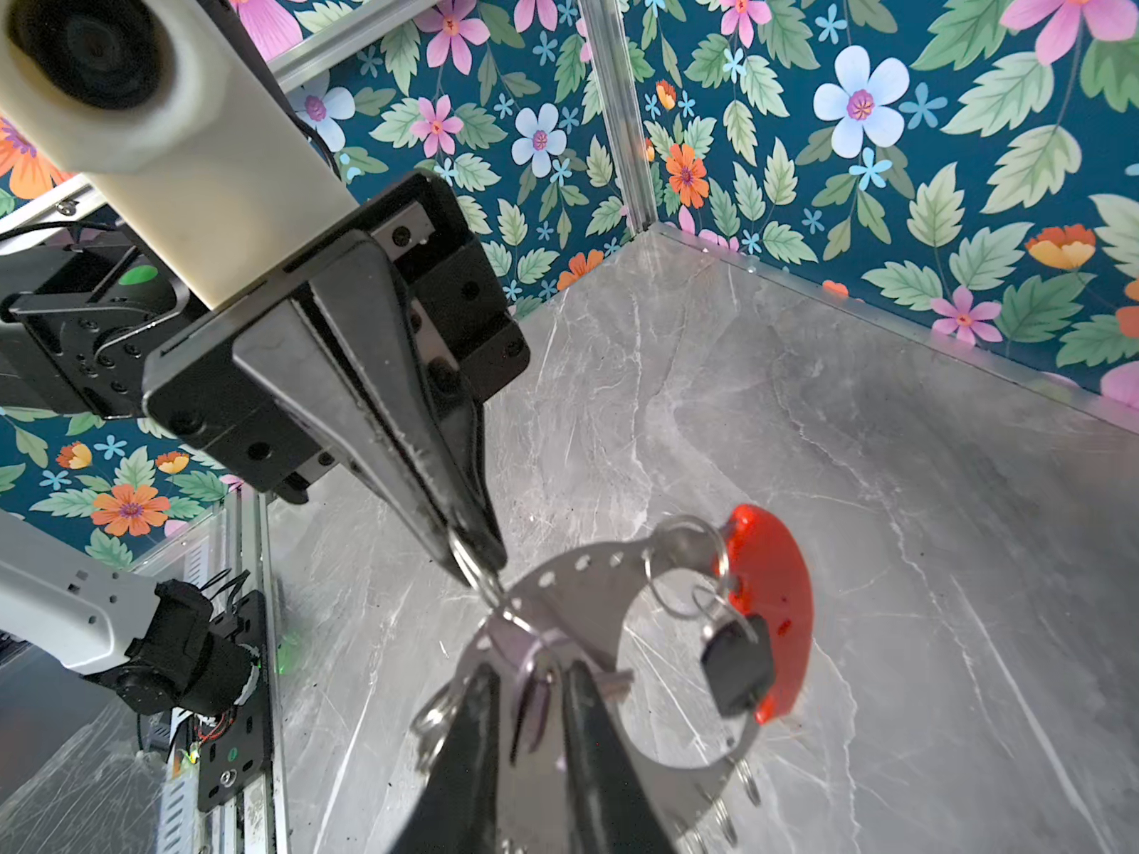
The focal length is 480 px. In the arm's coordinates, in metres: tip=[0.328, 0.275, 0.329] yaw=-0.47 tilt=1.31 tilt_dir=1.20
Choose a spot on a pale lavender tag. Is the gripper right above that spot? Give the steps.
Pale lavender tag: at (539, 694)
Spot straight below the gripper: (523, 687)
Error right in the image ≈ 0.003 m
Error up in the image ≈ -0.002 m
Image right, in the arm's axes = (cos(yaw), sin(yaw)) = (cos(-0.47), sin(-0.47)) = (0.892, -0.453)
Image up, in the arm's axes = (-sin(yaw), cos(yaw)) = (0.453, 0.892)
Move = error right × image right + error up × image up = 0.003 × (0.892, -0.453) + (-0.002) × (0.453, 0.892) = (0.002, -0.003) m
New position = tip + move = (0.328, 0.275) + (0.002, -0.003) = (0.330, 0.272) m
Length of the move = √(0.002² + (-0.003)²) = 0.004 m
Lined up (within 0.02 m)? 0.004 < 0.02, so yes
